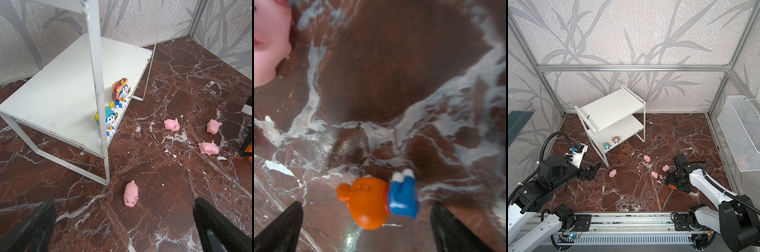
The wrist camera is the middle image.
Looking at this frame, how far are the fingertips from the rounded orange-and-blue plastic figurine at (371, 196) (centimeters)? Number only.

1.9

